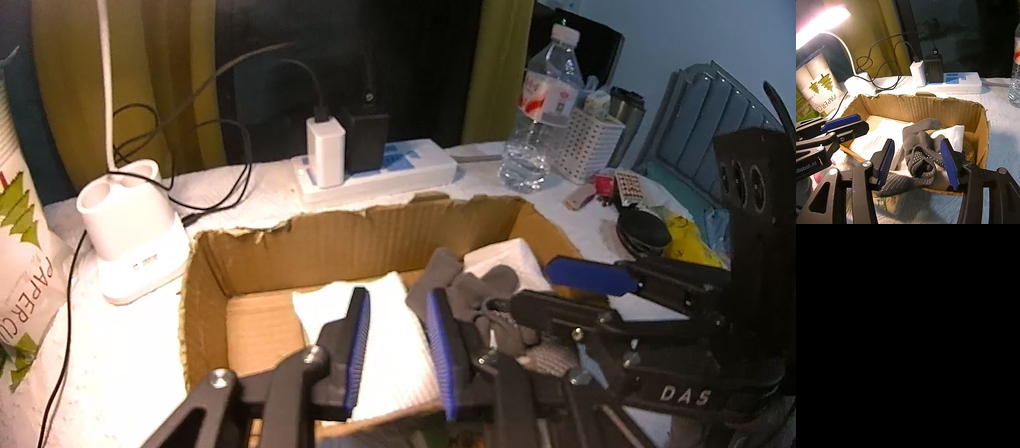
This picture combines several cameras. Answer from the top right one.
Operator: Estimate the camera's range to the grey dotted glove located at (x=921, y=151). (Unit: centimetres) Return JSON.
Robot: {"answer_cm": 14.8}
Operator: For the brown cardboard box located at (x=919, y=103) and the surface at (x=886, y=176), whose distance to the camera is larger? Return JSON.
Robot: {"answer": "brown cardboard box located at (x=919, y=103)"}
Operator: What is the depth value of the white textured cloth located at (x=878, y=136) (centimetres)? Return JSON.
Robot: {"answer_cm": 23.1}
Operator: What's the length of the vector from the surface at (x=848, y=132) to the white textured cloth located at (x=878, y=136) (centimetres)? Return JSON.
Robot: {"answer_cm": 10.5}
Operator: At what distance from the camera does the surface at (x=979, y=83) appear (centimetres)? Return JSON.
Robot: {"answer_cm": 25.1}
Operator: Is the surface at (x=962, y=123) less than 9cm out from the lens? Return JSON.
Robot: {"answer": false}
